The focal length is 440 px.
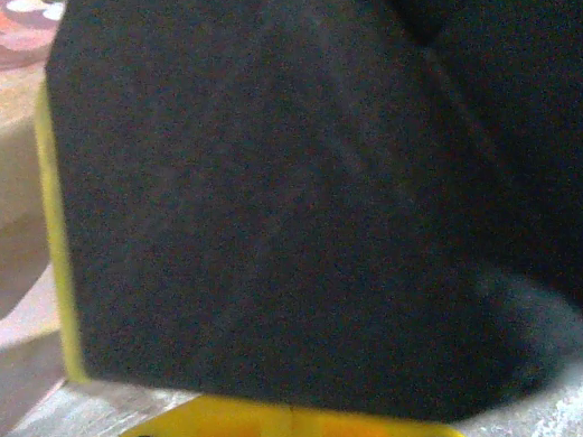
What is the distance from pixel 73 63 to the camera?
0.145ft

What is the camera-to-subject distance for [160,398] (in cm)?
12.2

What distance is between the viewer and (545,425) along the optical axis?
0.134 metres

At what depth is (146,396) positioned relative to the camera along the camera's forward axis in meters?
0.122

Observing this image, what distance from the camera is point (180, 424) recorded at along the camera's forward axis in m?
0.067

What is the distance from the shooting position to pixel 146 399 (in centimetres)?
12.1

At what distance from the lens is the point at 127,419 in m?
0.118
